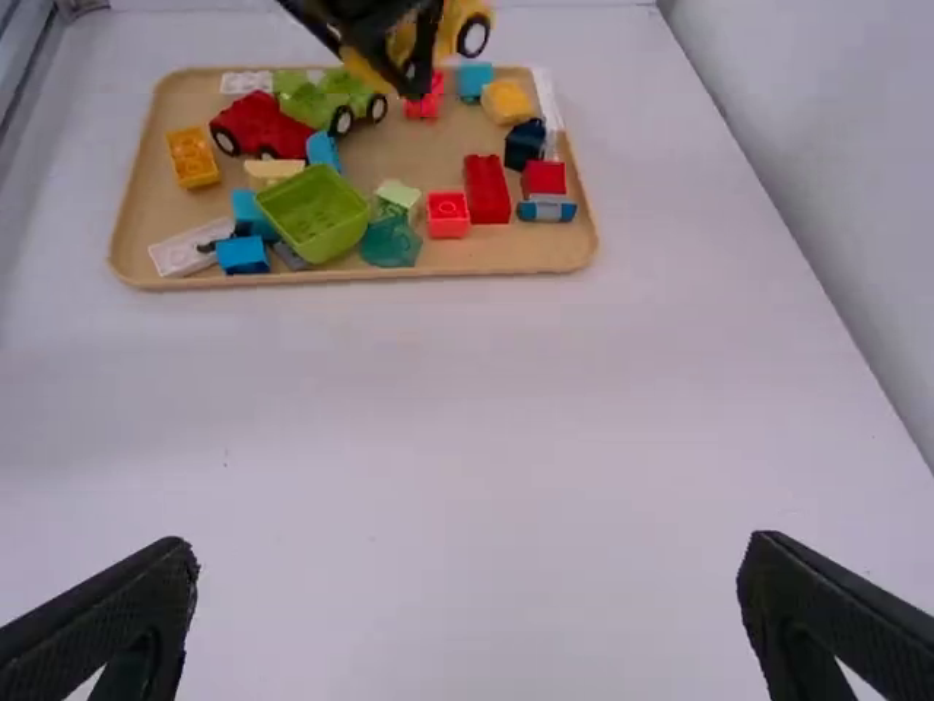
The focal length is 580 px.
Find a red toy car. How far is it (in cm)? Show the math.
Location: (251, 127)
Edges: (212, 120), (312, 129)
Size in the image = sqrt((312 - 212)^2 + (129 - 120)^2) = 100 px
Actual size ≈ 8.4 cm
Distance = focal length * actual size / size in the image = 580 * 8.4 / 100 = 48.7 cm
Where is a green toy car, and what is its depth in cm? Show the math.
Location: (329, 105)
Edges: (279, 104), (387, 101)
Size in the image = sqrt((387 - 279)^2 + (104 - 101)^2) = 108 px
Actual size ≈ 9.7 cm
Distance = focal length * actual size / size in the image = 580 * 9.7 / 108 = 52.1 cm
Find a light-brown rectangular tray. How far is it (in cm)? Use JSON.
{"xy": [419, 154], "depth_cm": 51.9}
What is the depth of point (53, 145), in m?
0.497
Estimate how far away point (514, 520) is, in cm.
35.3
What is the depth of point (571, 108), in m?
0.578
